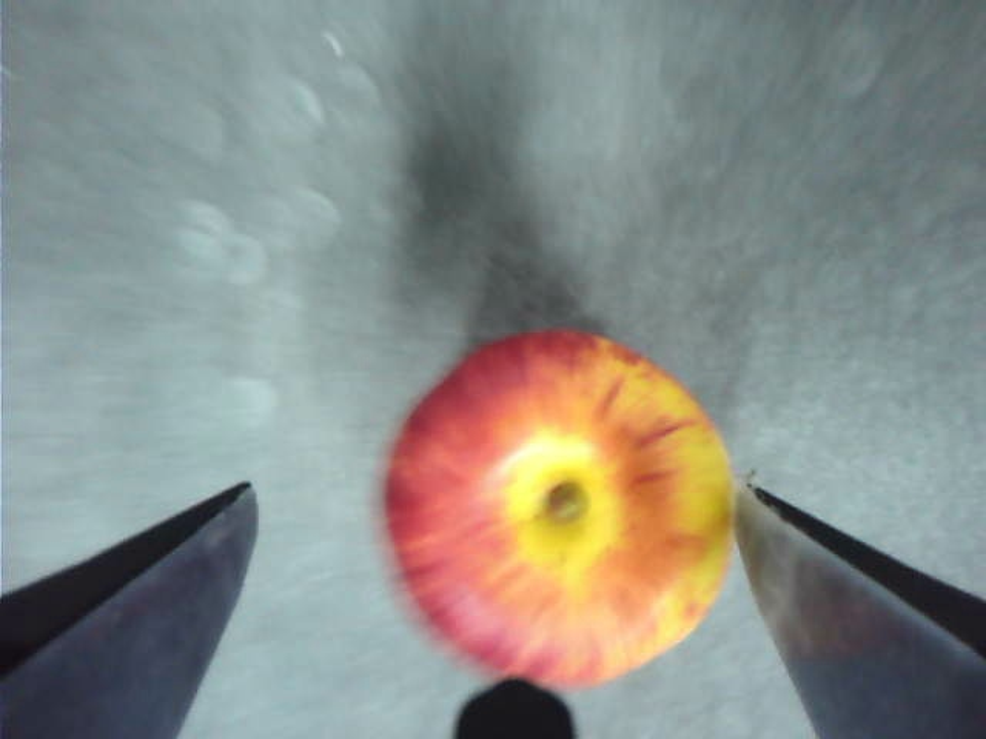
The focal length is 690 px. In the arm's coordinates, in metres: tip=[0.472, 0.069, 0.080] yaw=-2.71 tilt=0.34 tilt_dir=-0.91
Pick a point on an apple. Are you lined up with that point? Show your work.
Apple: pixel (561, 505)
Spot straight below the gripper: (504, 501)
Offset right in the image ≈ 0.011 m
Offset up in the image ≈ 0.000 m
Image right, in the arm's axes = (cos(yaw), sin(yaw)) = (cos(-2.71), sin(-2.71)) = (-0.908, -0.418)
Image up, in the arm's axes = (-sin(yaw), cos(yaw)) = (0.418, -0.908)
Move = offset right × image right + offset up × image up = 0.011 × (-0.908, -0.418) + 0.000 × (0.418, -0.908) = (-0.010, -0.005) m
Goal = tip + move = (0.472, 0.069) + (-0.010, -0.005) = (0.462, 0.064) m
Distance to move = √((-0.010)² + (-0.005)²) = 0.011 m
Lined up (within 0.02 m)? 0.011 < 0.02, so yes
